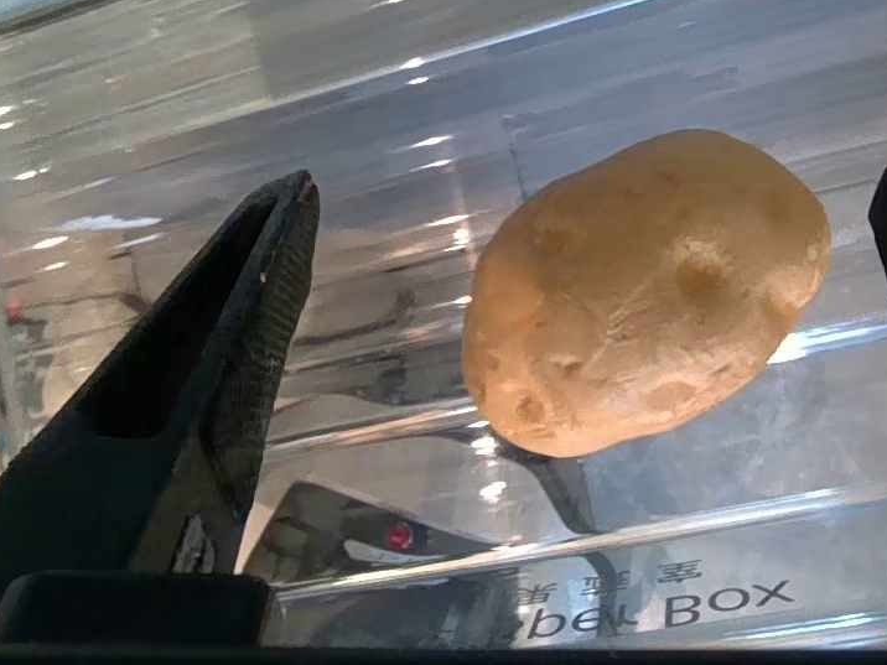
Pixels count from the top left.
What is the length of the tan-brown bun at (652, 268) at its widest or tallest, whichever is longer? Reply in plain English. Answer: Around 0.080 m long.
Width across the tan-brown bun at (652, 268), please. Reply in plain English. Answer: About 0.053 m.
